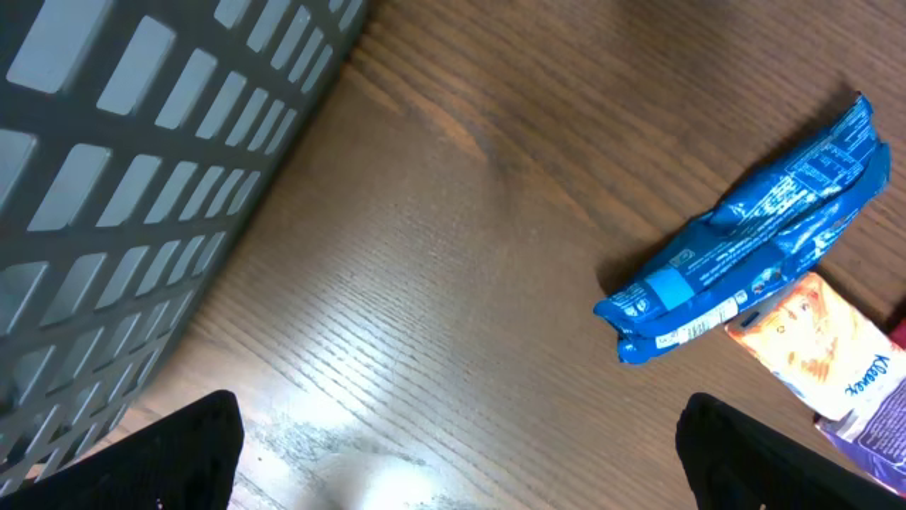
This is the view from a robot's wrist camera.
**Question:** What direction, left or right, puts the gripper in line with the grey basket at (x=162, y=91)? Return JSON.
**Answer:** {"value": "left"}

**Question:** What's the approach distance from the fingertips to the blue packet (millimeters)? Return JSON.
**Answer:** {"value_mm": 160}

**Question:** Forward gap along the approach axis between gripper tips and the grey basket (millimeters)? Return JSON.
**Answer:** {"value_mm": 69}

**Question:** How far do you have to raise or lower the gripper, in its own frame, to point straight at the grey basket (millimeters)? Return JSON. Count down as positive.
**Answer:** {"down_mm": -57}

**Question:** L/R offset to the blue packet from the tips (millimeters)? Return JSON. Count right as positive.
**Answer:** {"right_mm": 161}

